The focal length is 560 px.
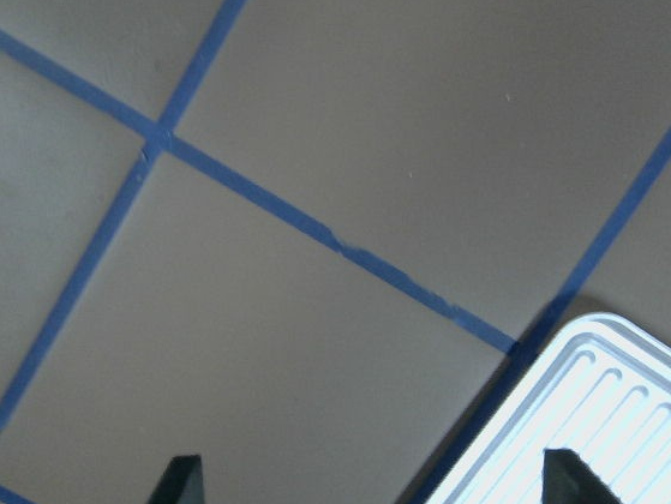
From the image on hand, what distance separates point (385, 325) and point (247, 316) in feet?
0.261

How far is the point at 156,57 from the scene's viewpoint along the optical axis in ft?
0.967

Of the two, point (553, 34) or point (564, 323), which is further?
point (564, 323)

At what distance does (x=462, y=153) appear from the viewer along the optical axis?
1.005ft

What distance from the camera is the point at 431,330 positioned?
1.060ft

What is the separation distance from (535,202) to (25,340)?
0.986 feet

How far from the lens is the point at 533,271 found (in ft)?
1.044

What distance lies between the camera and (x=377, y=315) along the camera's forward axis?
32.1 centimetres

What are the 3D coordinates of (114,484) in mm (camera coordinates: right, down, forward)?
(-135, 142, 335)

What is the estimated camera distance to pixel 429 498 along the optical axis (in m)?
0.339

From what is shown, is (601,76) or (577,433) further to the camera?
(577,433)

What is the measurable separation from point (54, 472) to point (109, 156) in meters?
0.194

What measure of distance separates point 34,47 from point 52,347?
0.543 feet

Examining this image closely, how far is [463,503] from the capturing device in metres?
0.340

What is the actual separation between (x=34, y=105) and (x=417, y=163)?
0.208 meters

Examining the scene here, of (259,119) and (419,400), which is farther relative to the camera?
(419,400)

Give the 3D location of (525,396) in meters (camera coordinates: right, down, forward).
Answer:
(0.112, 0.085, 0.329)

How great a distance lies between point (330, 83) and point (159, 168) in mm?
104

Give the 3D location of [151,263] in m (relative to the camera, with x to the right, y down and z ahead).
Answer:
(-0.103, 0.006, 0.313)

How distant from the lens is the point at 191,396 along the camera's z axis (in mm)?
327

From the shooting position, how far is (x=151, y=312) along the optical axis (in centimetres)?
31.8
